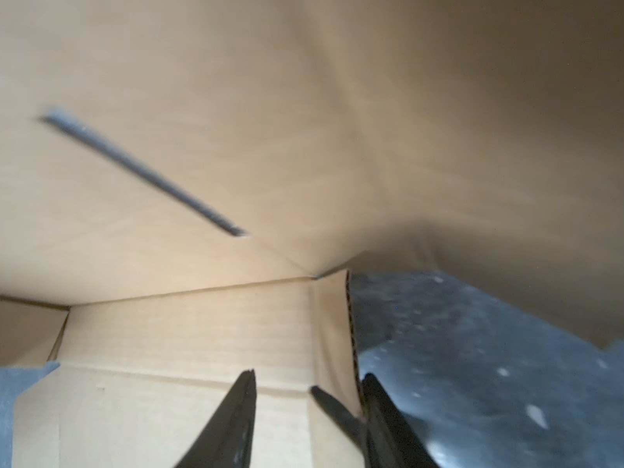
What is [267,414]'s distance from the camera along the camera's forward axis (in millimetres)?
132

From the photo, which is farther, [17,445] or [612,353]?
[17,445]

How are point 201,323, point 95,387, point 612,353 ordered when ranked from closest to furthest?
point 612,353 < point 201,323 < point 95,387

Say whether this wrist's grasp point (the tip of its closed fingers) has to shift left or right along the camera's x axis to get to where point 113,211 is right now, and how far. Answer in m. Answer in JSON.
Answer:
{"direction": "left", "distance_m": 0.058}

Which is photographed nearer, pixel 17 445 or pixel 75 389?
pixel 75 389

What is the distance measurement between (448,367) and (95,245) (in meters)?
0.149

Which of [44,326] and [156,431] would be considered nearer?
[156,431]

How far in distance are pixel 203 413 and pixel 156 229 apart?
116mm

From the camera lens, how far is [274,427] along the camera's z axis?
0.129 meters

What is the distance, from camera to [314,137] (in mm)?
51

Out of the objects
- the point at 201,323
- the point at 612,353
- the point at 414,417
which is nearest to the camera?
the point at 612,353

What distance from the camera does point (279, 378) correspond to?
0.132 m

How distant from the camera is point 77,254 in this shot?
115 millimetres

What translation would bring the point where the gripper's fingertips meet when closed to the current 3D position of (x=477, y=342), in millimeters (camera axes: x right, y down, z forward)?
(66, -12, 7)

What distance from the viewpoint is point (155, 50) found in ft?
0.128

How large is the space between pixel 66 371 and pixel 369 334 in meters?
0.284

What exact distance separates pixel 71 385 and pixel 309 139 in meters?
0.306

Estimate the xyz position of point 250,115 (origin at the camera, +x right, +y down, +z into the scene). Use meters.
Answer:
(-0.011, -0.020, 0.048)

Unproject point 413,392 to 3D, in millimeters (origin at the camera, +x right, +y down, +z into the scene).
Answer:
(42, 62, 110)

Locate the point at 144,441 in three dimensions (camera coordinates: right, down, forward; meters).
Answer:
(-0.110, 0.128, 0.170)

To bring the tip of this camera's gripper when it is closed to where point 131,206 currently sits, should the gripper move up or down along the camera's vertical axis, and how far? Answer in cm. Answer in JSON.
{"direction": "up", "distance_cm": 5.8}

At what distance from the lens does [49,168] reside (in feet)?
0.207

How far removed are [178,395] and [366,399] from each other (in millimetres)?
136

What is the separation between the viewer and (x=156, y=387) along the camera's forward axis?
0.554ft

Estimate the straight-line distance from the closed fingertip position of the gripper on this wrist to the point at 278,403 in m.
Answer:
0.048

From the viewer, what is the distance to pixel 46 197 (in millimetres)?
74

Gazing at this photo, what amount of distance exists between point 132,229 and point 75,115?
0.048 metres
